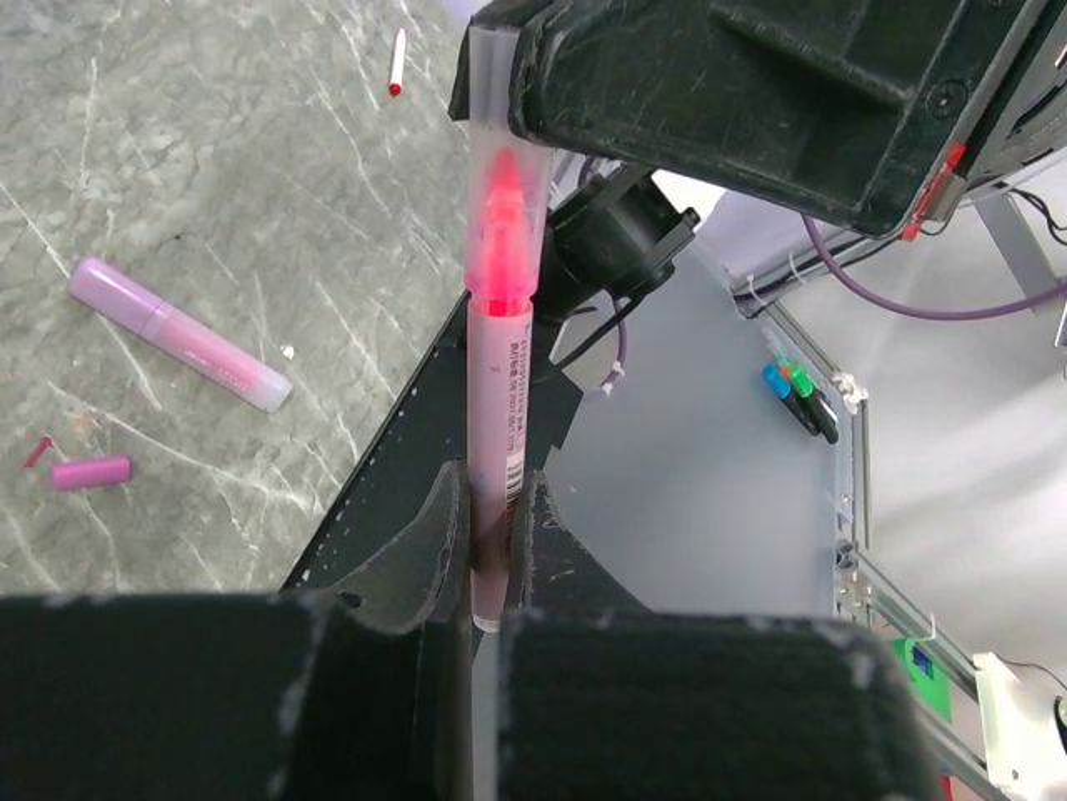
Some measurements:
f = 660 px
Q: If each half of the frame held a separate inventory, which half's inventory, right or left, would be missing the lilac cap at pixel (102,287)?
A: right
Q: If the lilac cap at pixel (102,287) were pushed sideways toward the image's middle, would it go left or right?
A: right
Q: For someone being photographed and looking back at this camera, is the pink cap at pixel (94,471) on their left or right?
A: right
